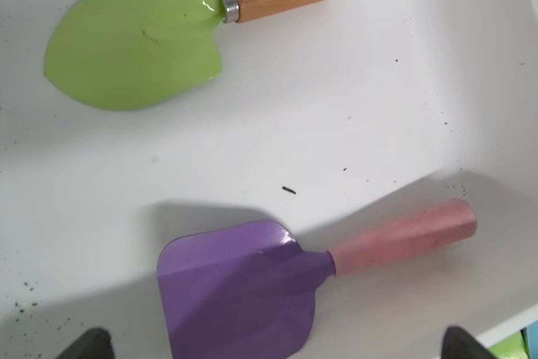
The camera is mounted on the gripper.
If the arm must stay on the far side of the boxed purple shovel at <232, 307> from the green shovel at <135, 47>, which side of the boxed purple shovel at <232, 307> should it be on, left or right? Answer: Right.
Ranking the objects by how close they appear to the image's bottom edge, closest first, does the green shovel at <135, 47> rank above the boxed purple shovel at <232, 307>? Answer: No.
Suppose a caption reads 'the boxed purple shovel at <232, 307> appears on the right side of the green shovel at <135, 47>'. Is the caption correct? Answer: Yes.
